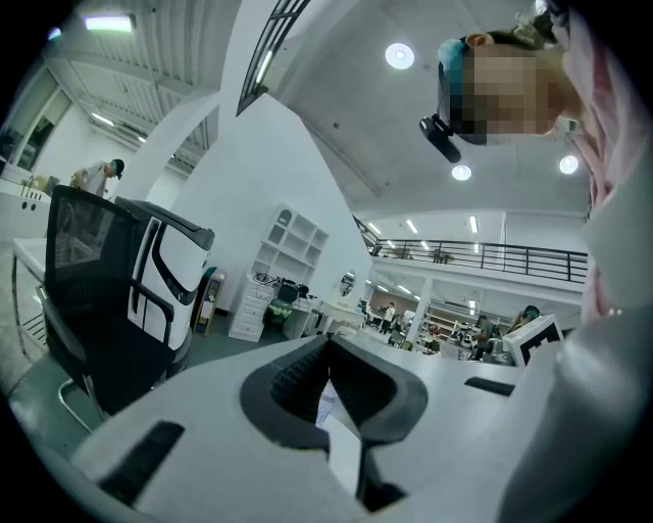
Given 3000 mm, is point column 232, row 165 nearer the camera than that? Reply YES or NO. YES.
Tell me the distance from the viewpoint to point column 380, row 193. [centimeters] 650.2
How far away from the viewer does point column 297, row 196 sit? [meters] 2.364
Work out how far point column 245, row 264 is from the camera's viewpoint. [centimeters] 205.9
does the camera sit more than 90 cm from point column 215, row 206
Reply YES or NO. YES.
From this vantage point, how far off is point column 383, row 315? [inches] 251.5
